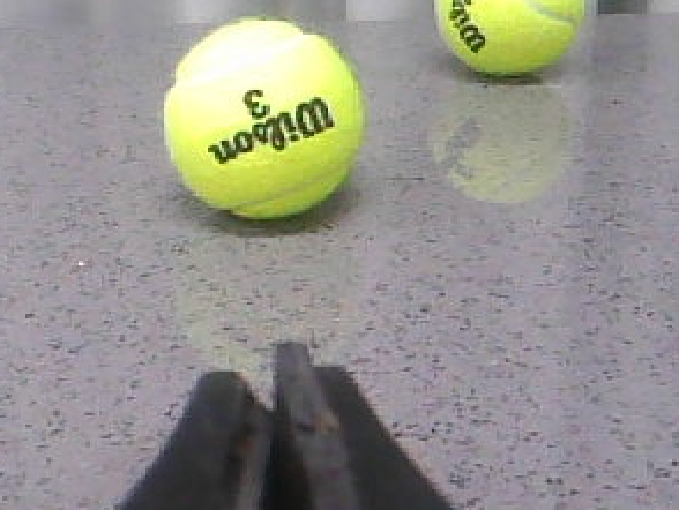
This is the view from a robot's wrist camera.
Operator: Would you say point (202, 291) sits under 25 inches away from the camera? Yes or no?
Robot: Yes.
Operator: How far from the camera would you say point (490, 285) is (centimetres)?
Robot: 34.8 centimetres.
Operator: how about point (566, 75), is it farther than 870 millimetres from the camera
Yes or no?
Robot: No.
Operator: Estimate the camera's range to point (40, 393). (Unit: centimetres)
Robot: 29.4 centimetres.
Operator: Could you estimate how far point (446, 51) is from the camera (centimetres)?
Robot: 59.1 centimetres.
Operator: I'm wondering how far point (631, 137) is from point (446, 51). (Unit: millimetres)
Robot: 152 millimetres.
